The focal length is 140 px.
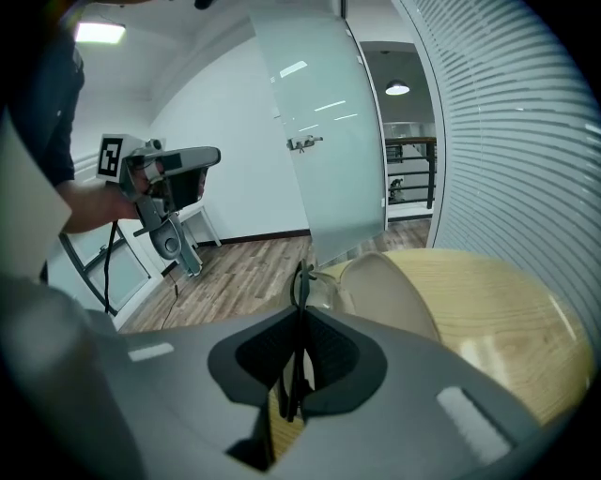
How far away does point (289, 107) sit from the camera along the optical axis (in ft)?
2.325

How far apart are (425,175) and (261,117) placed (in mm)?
2078

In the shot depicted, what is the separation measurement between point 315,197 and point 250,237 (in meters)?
1.414

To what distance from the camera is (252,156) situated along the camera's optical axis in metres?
1.435

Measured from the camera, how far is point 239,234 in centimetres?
210.0

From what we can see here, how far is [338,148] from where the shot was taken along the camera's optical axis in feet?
3.136

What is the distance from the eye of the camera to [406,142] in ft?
3.915

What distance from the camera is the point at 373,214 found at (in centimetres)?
139.5

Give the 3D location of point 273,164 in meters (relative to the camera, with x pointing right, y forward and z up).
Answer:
(-0.322, 1.455, 0.810)

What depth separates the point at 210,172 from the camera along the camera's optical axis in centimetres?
162.3

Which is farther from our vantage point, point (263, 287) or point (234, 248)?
point (234, 248)

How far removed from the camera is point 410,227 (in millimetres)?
1490

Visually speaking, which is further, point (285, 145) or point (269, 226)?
point (269, 226)

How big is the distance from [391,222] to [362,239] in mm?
598

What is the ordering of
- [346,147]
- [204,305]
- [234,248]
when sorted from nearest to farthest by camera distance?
[346,147]
[204,305]
[234,248]

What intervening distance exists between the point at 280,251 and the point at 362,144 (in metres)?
1.403

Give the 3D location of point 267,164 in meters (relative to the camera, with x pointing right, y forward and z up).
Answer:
(-0.400, 1.465, 0.820)
